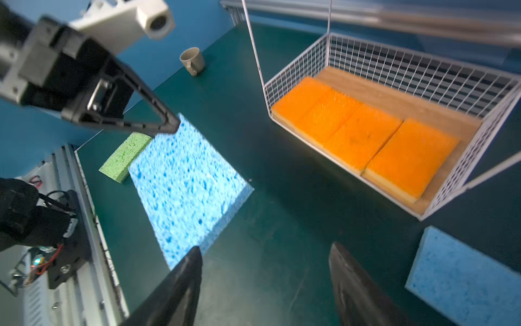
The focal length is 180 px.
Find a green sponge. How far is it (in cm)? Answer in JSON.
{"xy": [114, 168], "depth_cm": 42.0}
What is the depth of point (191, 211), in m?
0.145
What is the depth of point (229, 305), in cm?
25.0
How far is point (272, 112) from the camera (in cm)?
38.7
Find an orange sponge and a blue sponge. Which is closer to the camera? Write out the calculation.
Orange sponge: pixel (406, 164), depth ~ 25.6 cm
Blue sponge: pixel (192, 190), depth ~ 15.2 cm
Comparison: 15.2 < 25.6
Closer: blue sponge
